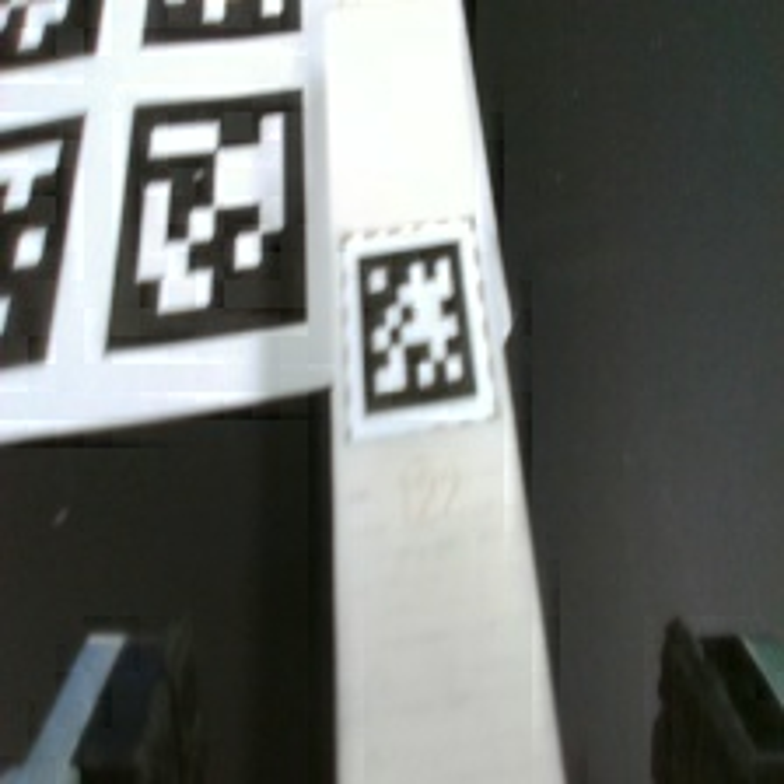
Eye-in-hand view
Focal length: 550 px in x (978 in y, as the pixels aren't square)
the square tag at pixel x=414, y=306 camera distance: 100 millimeters
the square tag at pixel x=414, y=306_width: 25 millimeters
